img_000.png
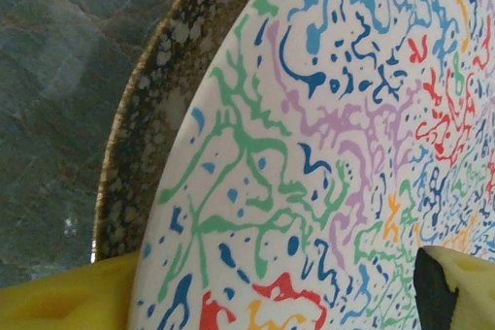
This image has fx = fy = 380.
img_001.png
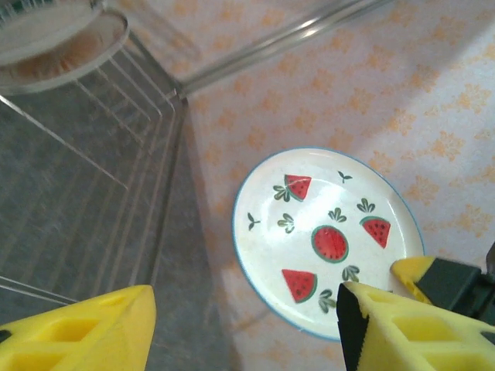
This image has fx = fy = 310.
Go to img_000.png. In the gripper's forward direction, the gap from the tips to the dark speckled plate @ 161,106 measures 1.3 cm.
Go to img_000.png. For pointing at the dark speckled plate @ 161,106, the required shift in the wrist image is up.
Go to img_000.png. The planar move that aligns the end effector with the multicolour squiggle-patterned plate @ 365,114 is 2.4 cm to the right and 2.3 cm up.
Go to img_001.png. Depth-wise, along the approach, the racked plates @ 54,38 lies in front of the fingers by 26.4 cm.
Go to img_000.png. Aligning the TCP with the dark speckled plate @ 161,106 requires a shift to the left.
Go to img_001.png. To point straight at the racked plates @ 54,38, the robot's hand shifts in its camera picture up.
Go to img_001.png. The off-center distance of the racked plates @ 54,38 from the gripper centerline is 19.5 cm to the left.
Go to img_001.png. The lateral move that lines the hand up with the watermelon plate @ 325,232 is 8.2 cm to the right.
